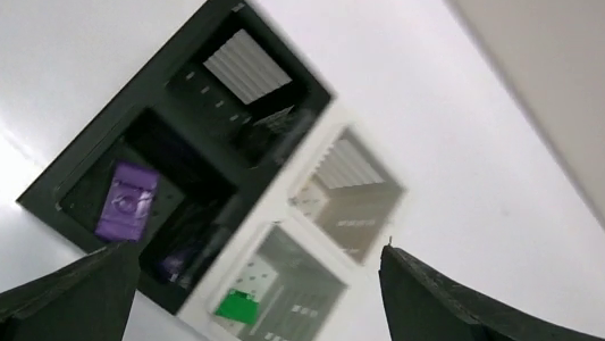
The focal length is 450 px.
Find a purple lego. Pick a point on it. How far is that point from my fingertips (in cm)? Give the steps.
Where the fingertips would meet: at (256, 253), depth: about 14.9 cm
Purple lego: at (132, 190), depth: about 34.0 cm
Forward = object depth - fingertip depth = 34.0 - 14.9 = 19.1 cm
Right of the fingertips: about -10.3 cm
Down from the fingertips: about -2.6 cm
Straight-line distance = sqrt(forward^2 + right^2 + down^2) = sqrt(19.1^2 + (-10.3)^2 + (-2.6)^2) = 21.9 cm
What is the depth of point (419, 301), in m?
0.108
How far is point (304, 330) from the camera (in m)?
0.320
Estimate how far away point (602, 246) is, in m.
0.735
